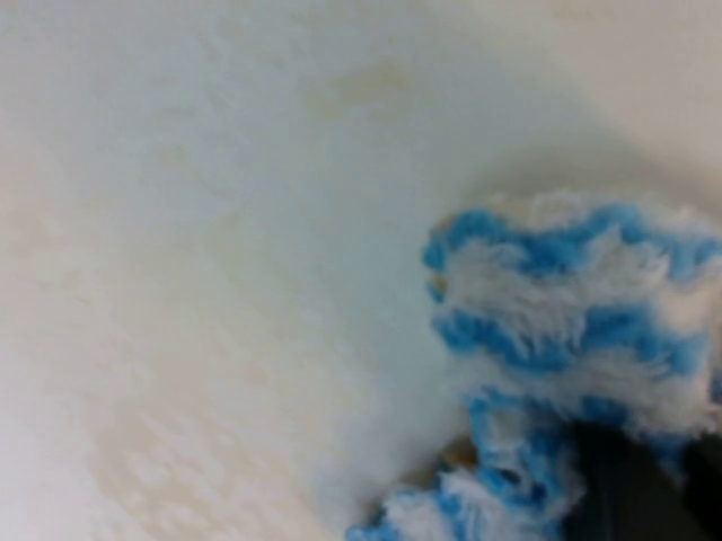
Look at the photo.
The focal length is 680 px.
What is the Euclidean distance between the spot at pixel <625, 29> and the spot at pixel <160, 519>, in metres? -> 0.120 meters.
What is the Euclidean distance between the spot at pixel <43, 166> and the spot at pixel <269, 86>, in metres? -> 0.040 meters.
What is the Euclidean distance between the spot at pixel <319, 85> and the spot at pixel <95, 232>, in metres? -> 0.046 meters.
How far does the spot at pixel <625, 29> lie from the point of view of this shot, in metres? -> 0.113 meters.
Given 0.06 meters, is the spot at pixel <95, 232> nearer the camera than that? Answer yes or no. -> No.
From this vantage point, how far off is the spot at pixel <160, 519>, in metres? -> 0.130 meters.
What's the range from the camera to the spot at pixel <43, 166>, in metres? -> 0.116 meters.
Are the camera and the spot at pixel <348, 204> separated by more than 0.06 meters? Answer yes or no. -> Yes.
